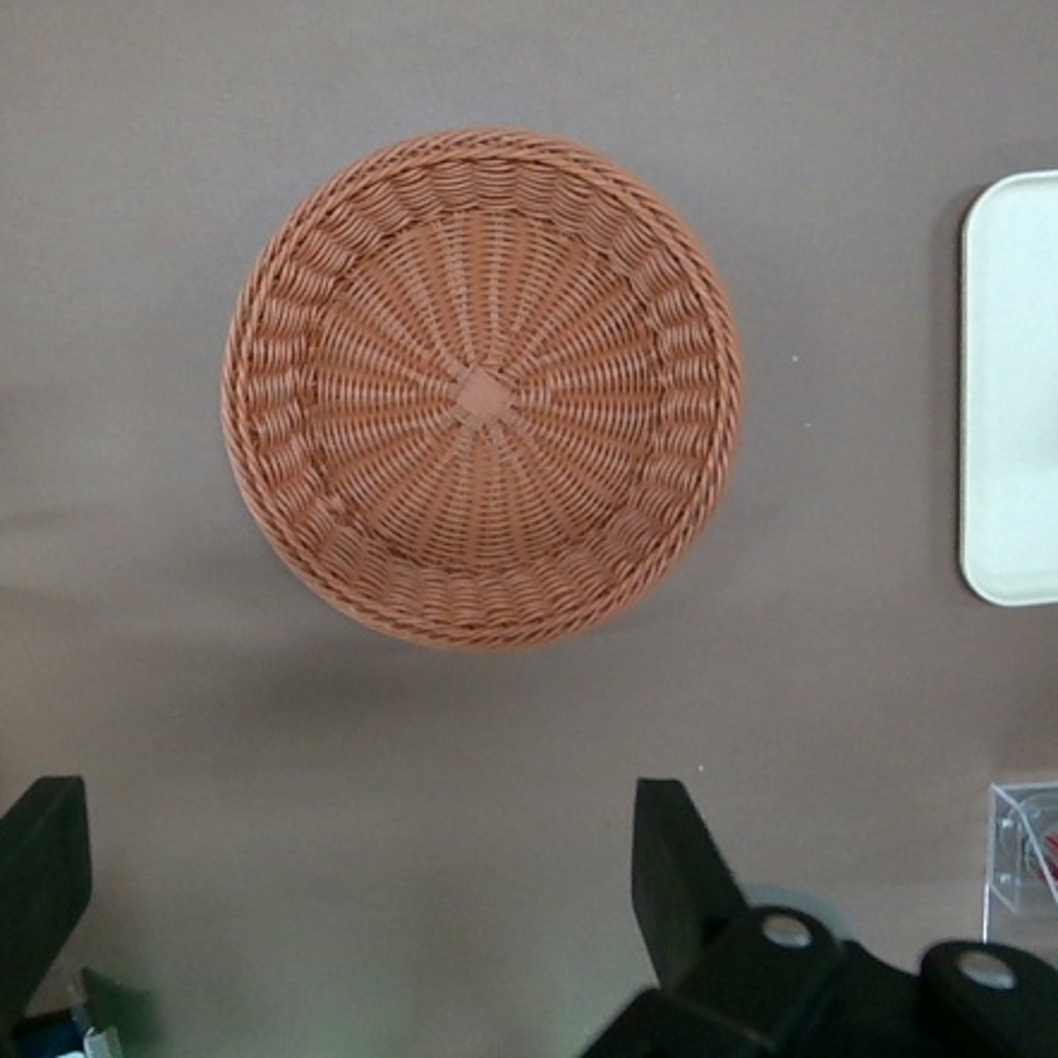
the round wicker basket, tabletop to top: 6 cm
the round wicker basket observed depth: 56 cm
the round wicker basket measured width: 29 cm
